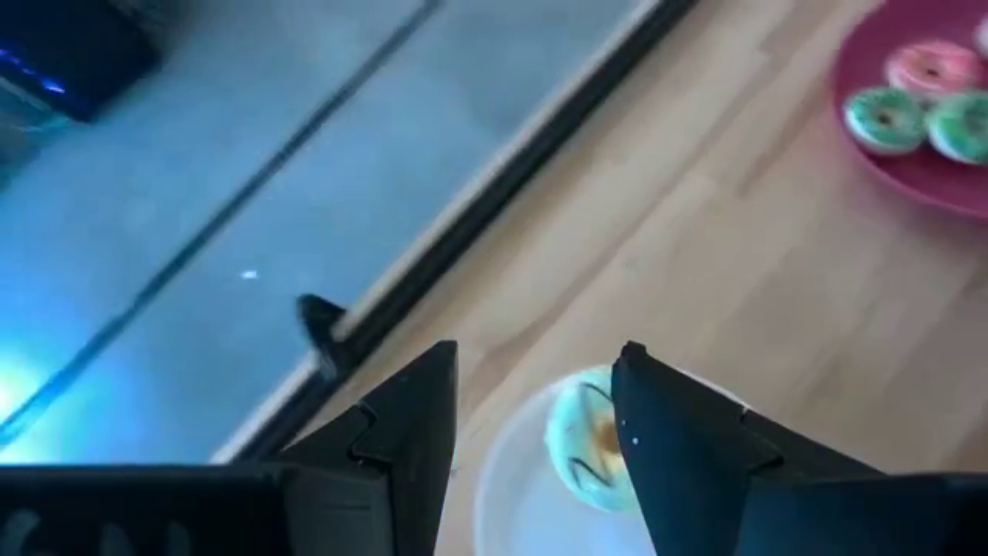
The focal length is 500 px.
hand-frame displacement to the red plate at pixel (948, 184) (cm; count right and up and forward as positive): 28, 1, 23
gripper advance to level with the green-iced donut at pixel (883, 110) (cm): 26
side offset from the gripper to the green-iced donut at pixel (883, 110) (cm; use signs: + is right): 25
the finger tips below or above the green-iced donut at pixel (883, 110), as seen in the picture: below
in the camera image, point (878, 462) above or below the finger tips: below
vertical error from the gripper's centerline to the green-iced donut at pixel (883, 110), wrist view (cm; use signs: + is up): 5
